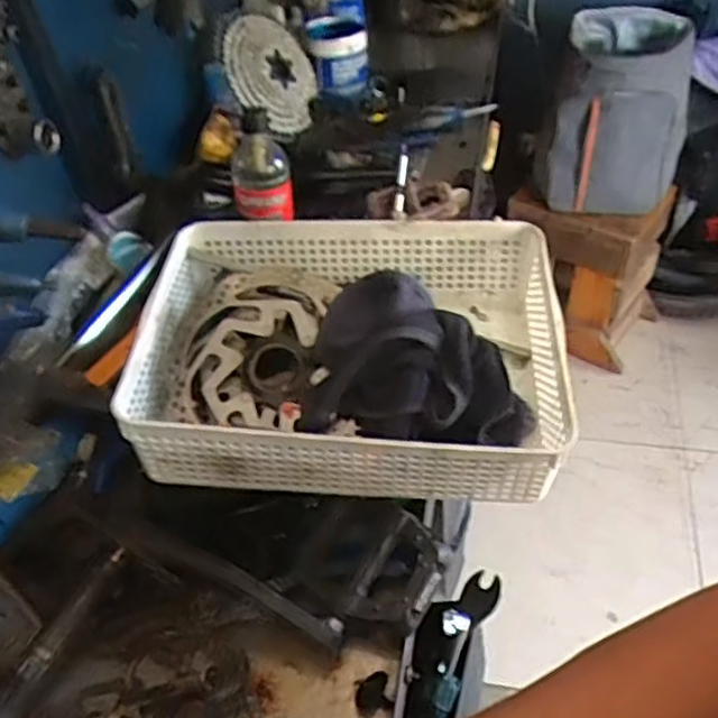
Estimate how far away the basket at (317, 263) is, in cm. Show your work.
Endpoints: (111, 400), (575, 400)
Real size ≈ 38.5 cm
Apparent size = 575 - 111 = 464 px
Focal length ≈ 740 px
Depth = focal length * real size / apparent size = 740 * 38.5 / 464 = 61.4 cm
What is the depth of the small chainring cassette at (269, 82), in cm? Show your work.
Endpoints: (234, 19), (307, 128)
Real size ≈ 19.9 cm
Apparent size = sqrt((307 - 234)^2 + (128 - 19)^2) = 131 px
Depth = focal length * real size / apparent size = 740 * 19.9 / 131 = 112.4 cm
